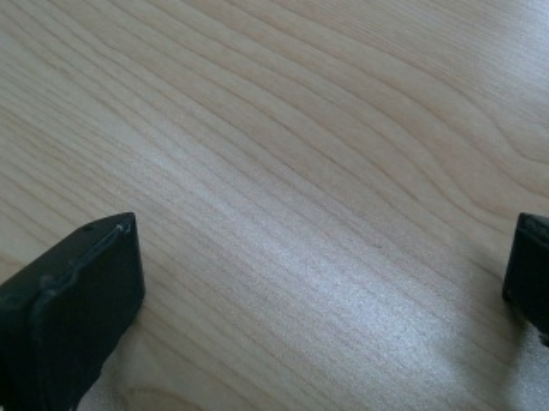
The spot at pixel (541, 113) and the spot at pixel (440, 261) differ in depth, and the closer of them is the spot at pixel (440, 261).
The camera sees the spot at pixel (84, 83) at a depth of 13.3 centimetres.
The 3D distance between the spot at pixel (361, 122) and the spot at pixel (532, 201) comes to 5.6 centimetres.
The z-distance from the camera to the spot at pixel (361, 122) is 12.1 centimetres.
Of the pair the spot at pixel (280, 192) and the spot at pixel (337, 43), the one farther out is the spot at pixel (337, 43).
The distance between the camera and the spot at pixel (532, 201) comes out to 10.6 centimetres.
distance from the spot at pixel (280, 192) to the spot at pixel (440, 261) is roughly 4.8 centimetres
